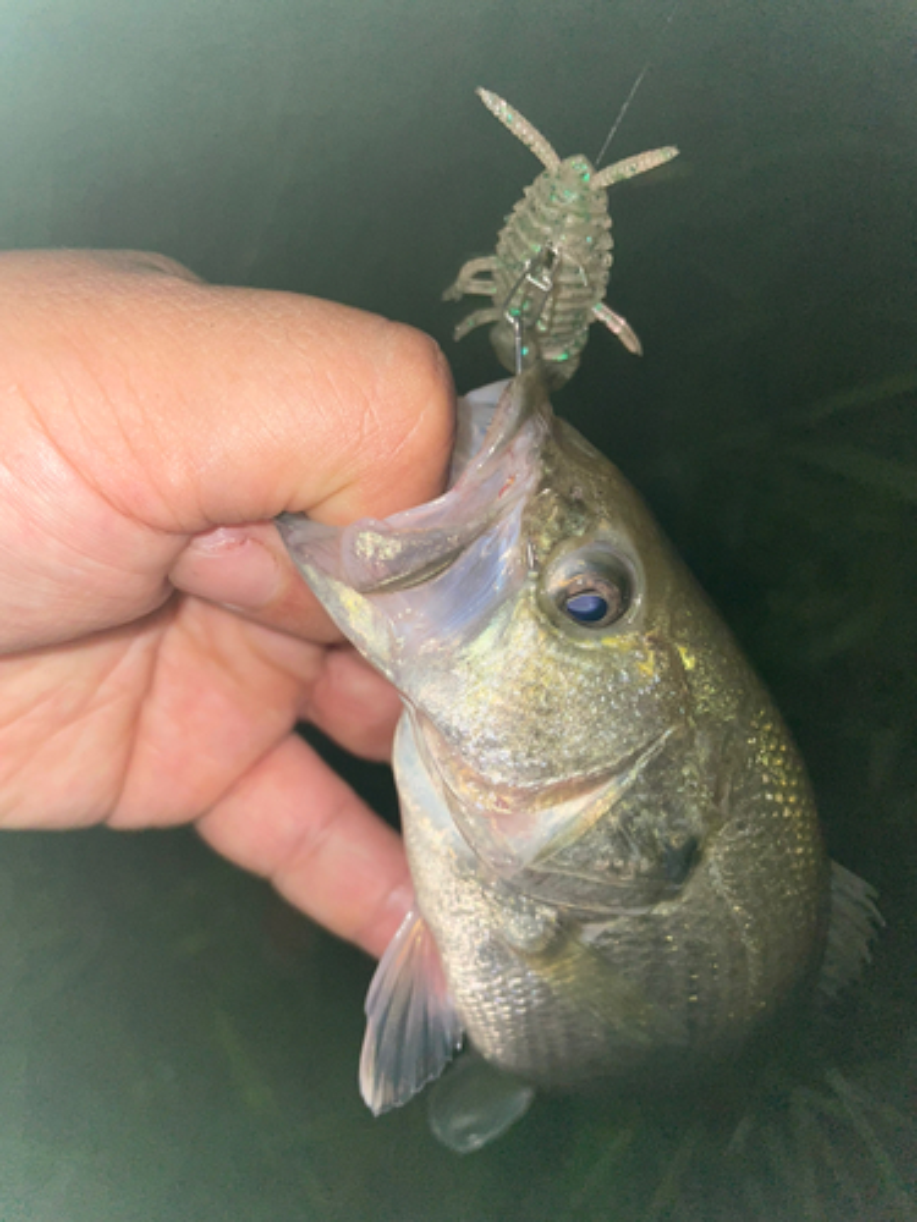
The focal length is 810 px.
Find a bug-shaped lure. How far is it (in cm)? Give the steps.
Pixel: (551, 255)
Edge pixels: (548, 380), (568, 157)
Apparent size = √((568 − 548)² + (380 − 157)²) = 224 px
Real size ≈ 4.6 cm
Depth = focal length × real size / apparent size = 810 × 4.6 / 224 = 16.6 cm
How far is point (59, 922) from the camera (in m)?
0.22
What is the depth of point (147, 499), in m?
0.11
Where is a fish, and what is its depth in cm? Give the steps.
Pixel: (573, 788)
Edge pixels: (478, 392), (654, 1088)
Apparent size = √((654 − 478)² + (1088 − 392)²) = 718 px
Real size ≈ 11.0 cm
Depth = focal length × real size / apparent size = 810 × 11.0 / 718 = 12.4 cm
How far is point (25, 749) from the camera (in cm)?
17.2
